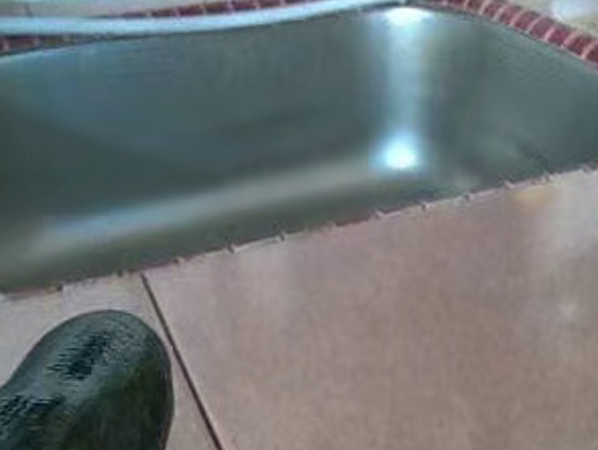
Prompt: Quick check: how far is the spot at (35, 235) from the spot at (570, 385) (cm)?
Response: Roughly 46.0 centimetres.

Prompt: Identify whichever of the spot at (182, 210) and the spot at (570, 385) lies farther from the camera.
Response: The spot at (182, 210).

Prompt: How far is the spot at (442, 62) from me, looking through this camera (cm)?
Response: Roughly 64.1 centimetres.

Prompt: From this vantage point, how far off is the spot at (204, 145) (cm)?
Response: Roughly 64.1 centimetres.

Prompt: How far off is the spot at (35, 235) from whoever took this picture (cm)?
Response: Roughly 60.2 centimetres.

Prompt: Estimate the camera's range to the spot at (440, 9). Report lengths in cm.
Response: Roughly 63.4 centimetres.

